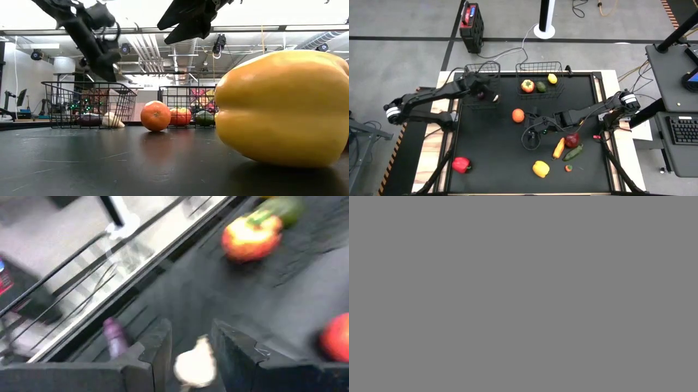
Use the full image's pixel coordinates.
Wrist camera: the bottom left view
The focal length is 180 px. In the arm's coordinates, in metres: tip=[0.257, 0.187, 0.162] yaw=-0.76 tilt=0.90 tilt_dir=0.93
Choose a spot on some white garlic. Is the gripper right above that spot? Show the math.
White garlic: at (194, 366)
Spot straight below the gripper: (200, 362)
Gap right in the image ~ -0.006 m
Gap up in the image ~ -0.003 m
Image right, in the arm's axes = (cos(yaw), sin(yaw)) = (cos(-0.76), sin(-0.76)) = (0.725, -0.689)
Image up, in the arm's axes = (-sin(yaw), cos(yaw)) = (0.689, 0.725)
Move = gap right * image right + gap up * image up = -0.006 * (0.725, -0.689) + (-0.003) * (0.689, 0.725) = (-0.006, 0.002) m
Target = tip + move = (0.257, 0.187) + (-0.006, 0.002) = (0.251, 0.189) m
Length of the move = sqrt((-0.006)**2 + 0.002**2) = 0.006 m
Lined up (within 0.02 m)? 0.006 < 0.02, so yes
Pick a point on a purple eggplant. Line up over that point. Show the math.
Purple eggplant: at (114, 336)
Spot straight below the gripper: (200, 362)
Gap right in the image ~ -0.119 m
Gap up in the image ~ 0.039 m
Image right, in the arm's axes = (cos(yaw), sin(yaw)) = (cos(-0.76), sin(-0.76)) = (0.725, -0.689)
Image up, in the arm's axes = (-sin(yaw), cos(yaw)) = (0.689, 0.725)
Move = gap right * image right + gap up * image up = -0.119 * (0.725, -0.689) + 0.039 * (0.689, 0.725) = (-0.059, 0.110) m
Target = tip + move = (0.257, 0.187) + (-0.059, 0.110) = (0.198, 0.297) m
Length of the move = sqrt((-0.059)**2 + 0.110**2) = 0.125 m
Lined up before the move (within 0.02 m)? 0.125 >= 0.02, so no
